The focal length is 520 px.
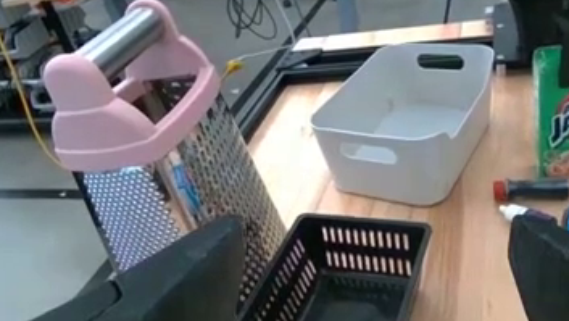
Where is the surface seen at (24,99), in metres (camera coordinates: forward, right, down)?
(2.801, -1.324, -0.317)

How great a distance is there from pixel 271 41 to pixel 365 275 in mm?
3078

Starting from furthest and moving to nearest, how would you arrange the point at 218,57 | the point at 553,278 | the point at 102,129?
the point at 218,57, the point at 102,129, the point at 553,278

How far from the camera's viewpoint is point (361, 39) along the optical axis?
85.1 cm

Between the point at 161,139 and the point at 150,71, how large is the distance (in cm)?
9.7

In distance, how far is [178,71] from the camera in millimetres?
390

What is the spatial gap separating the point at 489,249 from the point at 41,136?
2983 mm

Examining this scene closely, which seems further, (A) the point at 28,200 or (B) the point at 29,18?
(B) the point at 29,18

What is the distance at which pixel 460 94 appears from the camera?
59.3 cm

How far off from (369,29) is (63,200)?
1904 millimetres

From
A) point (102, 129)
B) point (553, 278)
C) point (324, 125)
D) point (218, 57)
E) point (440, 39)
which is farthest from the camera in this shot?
point (218, 57)

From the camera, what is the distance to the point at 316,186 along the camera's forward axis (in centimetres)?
55.9

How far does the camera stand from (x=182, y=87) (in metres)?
0.394

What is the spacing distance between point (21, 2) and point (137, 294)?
2799mm

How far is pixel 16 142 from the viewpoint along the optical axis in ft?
10.064

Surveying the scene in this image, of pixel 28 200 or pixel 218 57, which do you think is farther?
pixel 218 57

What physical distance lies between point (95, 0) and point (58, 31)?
0.580m

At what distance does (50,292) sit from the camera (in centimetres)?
190.8

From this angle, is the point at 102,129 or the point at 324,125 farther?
the point at 324,125

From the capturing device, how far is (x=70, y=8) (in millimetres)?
3025

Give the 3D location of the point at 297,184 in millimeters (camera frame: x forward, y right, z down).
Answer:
(571, 16, 26)

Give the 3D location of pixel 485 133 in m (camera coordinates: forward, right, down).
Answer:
(0.557, 0.223, -0.030)

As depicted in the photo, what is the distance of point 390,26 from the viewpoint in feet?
9.998
